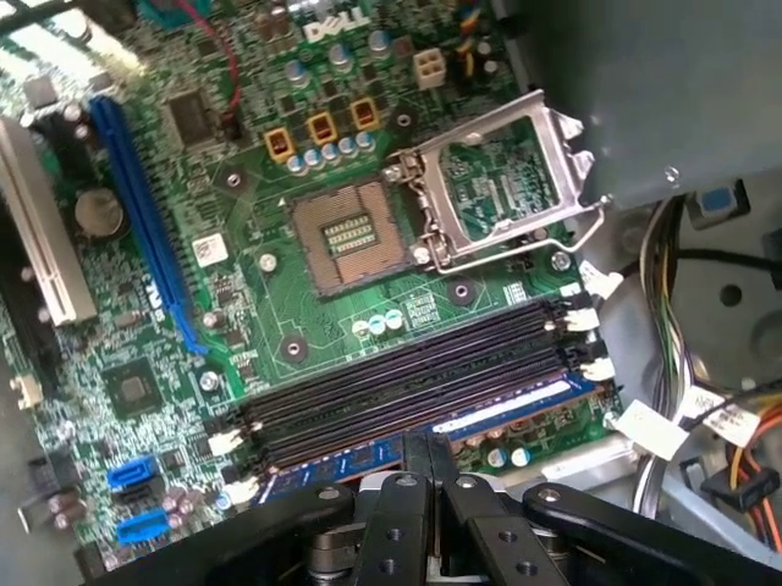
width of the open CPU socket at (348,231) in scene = 3.9 centimeters.
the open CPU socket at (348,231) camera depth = 20.2 centimeters.
